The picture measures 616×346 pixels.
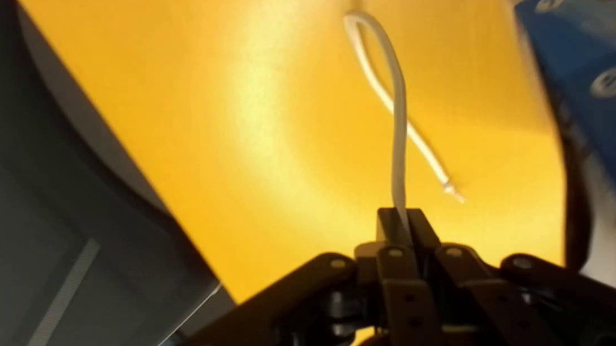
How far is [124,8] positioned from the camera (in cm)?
32.8

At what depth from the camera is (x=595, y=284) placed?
0.349 ft

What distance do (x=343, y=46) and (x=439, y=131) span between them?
12.0 cm

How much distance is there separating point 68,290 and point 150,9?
1.280ft

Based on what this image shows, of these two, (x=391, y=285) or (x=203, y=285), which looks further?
(x=203, y=285)

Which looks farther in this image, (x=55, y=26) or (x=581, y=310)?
(x=55, y=26)

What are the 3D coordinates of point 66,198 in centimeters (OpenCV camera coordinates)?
(-29.9, 3.2, 52.6)

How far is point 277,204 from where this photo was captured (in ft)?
1.57

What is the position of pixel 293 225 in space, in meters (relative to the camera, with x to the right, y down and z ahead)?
(-0.017, 0.065, 0.505)

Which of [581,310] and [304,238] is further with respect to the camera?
[304,238]

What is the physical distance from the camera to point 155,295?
59.5cm

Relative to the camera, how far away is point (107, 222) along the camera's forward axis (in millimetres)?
565

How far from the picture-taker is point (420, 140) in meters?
0.36

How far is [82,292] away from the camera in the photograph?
1.787 feet

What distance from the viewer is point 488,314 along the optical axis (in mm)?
90

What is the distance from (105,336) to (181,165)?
0.28 m

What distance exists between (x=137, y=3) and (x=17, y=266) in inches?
14.18
